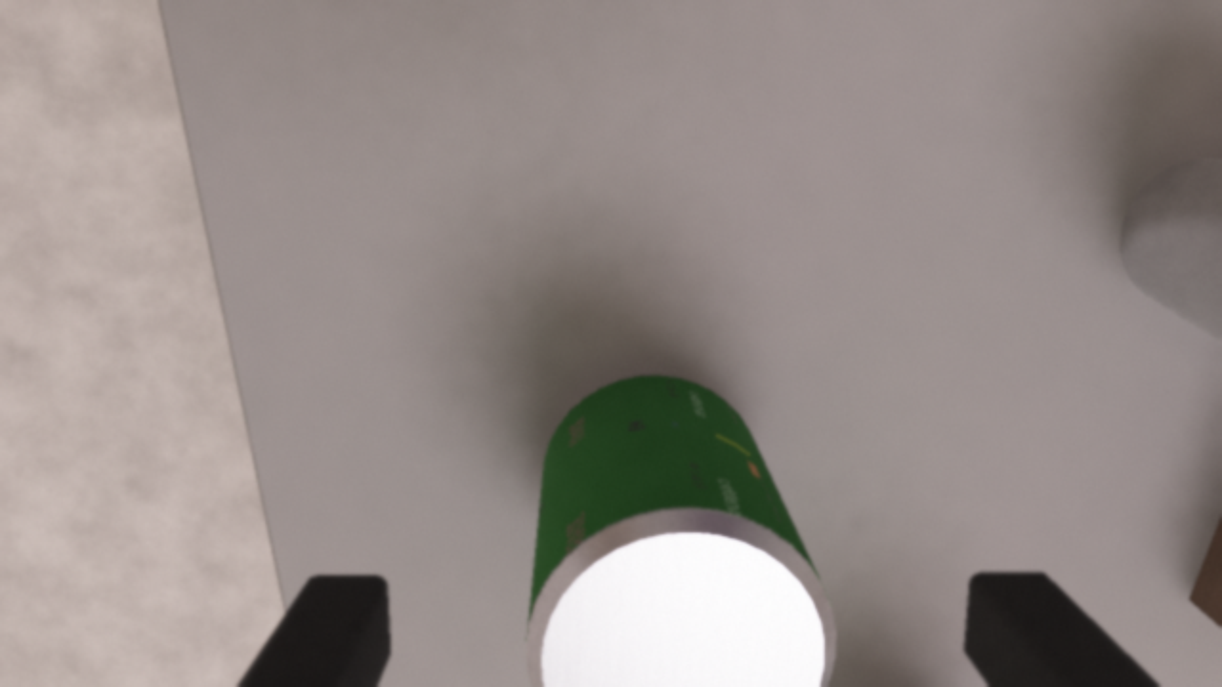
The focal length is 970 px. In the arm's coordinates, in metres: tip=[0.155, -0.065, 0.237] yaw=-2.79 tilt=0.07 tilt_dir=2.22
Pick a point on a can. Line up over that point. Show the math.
Can: at (669, 552)
Spot straight below the gripper: (621, 296)
Gap right in the picture: about 0.007 m
Gap up in the picture: about -0.034 m
Picture right, in the arm's axes = (cos(yaw), sin(yaw)) = (cos(-2.79), sin(-2.79)) = (-0.939, -0.344)
Picture up, in the arm's axes = (-sin(yaw), cos(yaw)) = (0.344, -0.939)
Move = gap right * picture right + gap up * picture up = 0.007 * (-0.939, -0.344) + (-0.034) * (0.344, -0.939) = (-0.018, 0.030) m
Goal = tip + move = (0.155, -0.065) + (-0.018, 0.030) = (0.137, -0.035) m
Distance to move = sqrt((-0.018)^2 + 0.030^2) = 0.035 m
Lined up already (within 0.02 m)? 0.035 >= 0.02, so no
